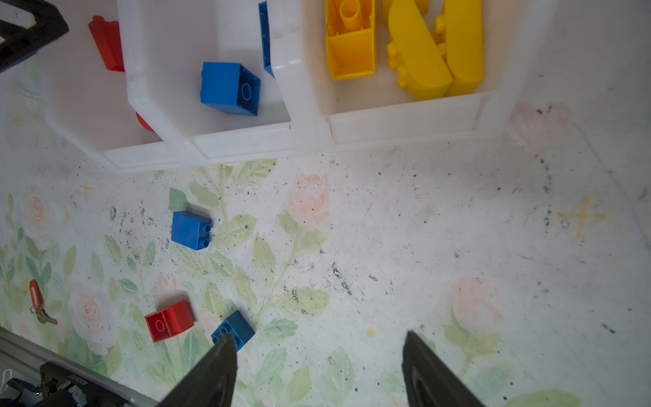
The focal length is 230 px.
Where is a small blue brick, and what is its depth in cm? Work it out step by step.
Pixel: (191, 226)
Edges: (172, 223), (209, 237)
Span in the image = √((209 − 172)² + (237 − 223)²) = 40 px
Actual span ≈ 4.5 cm
Depth = focal length × actual span ÷ span in the image = 230 × 4.5 ÷ 40 = 25.9 cm
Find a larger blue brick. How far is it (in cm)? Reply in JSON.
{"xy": [229, 83], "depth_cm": 19.4}
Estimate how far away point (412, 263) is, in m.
0.199
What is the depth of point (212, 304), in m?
0.274
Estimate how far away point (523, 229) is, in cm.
17.2
